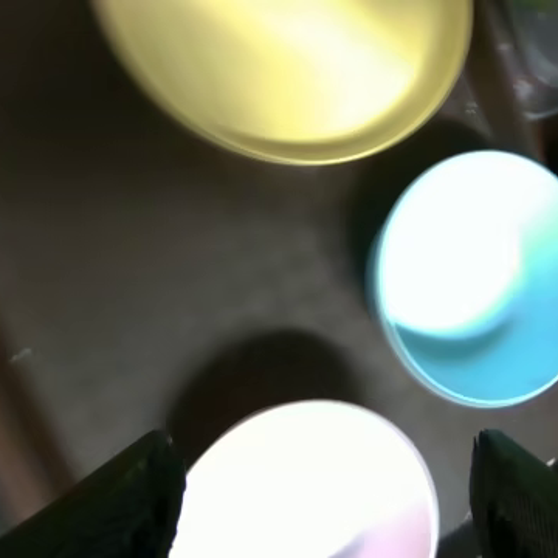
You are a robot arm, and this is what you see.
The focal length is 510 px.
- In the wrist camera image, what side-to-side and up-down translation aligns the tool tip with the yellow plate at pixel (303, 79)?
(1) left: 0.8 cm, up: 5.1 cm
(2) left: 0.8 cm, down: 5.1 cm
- (1)
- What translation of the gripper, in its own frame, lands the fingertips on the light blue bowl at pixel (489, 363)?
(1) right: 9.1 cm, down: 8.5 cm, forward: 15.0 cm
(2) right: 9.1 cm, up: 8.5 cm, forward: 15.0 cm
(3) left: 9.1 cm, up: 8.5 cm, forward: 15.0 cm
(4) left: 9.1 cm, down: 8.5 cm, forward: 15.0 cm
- (1)
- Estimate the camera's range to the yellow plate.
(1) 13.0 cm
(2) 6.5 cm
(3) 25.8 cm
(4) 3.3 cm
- (3)
